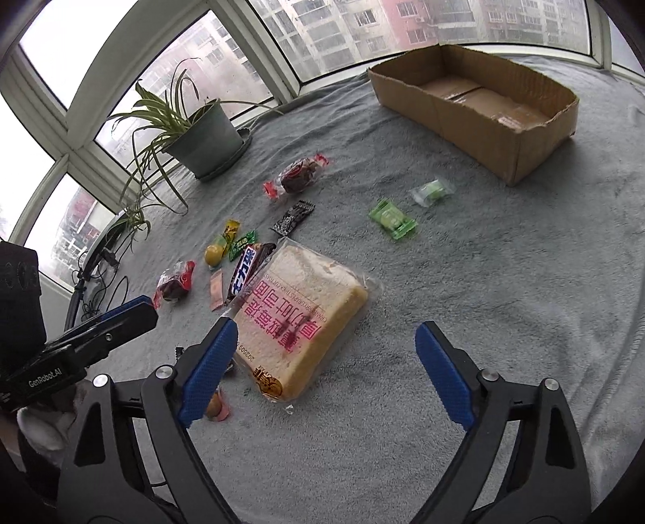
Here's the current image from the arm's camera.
Prompt: Find the distance between pixel (315, 257) and the camera.
a) 7.5 inches b) 15.5 inches c) 1.8 inches d) 3.7 inches
Response: a

Prompt: Of the bagged bread loaf at (302, 318) and pixel (415, 132), is the latter farther from the camera?
a) Yes b) No
Response: a

Prompt: how far away is pixel (277, 54) from the camera in this shot
a) 14.9 inches b) 28.5 inches
Response: a

Prompt: How far away does pixel (520, 246) sit from the point where this was shot?
a) 6.0 inches b) 16.5 inches c) 9.9 inches d) 3.6 inches
Response: a

Prompt: Is pixel (181, 338) more distant from the camera than 5 inches?
a) Yes b) No
Response: a

